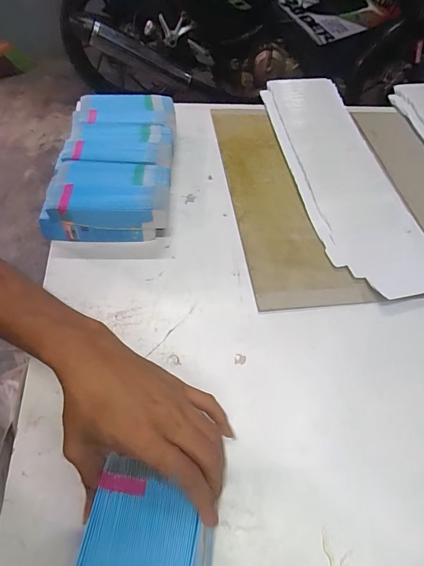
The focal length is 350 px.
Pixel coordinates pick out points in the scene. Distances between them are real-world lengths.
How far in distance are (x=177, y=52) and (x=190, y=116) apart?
3.065ft

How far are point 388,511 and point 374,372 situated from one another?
0.439 feet

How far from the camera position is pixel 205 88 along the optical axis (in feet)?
4.822

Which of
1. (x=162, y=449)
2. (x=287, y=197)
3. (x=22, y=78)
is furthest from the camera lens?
(x=22, y=78)

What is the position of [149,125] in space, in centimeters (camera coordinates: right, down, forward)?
(-9.6, -24.3, 53.9)

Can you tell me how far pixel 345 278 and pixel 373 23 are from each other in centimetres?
115.1

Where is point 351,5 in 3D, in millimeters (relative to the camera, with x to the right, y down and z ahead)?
(455, -904, 1144)

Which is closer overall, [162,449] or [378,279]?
[162,449]

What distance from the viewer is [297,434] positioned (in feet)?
1.183

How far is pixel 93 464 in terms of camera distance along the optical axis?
27.4cm

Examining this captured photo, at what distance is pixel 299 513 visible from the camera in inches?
12.75

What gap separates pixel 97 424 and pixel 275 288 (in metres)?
0.278

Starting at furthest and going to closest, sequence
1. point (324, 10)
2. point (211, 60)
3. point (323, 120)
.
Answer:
point (211, 60) → point (324, 10) → point (323, 120)

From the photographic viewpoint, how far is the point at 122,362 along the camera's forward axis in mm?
279

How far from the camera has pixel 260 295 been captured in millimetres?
449

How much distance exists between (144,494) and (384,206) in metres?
0.487

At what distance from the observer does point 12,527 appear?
29.9 centimetres

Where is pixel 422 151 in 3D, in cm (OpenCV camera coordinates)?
(36.8, -23.0, 61.4)

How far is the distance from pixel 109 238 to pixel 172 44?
1.235 meters

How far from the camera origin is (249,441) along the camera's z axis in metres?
0.355

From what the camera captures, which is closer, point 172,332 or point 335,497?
point 335,497

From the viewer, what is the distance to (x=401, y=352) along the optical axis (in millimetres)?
414

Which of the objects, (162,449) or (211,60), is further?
(211,60)
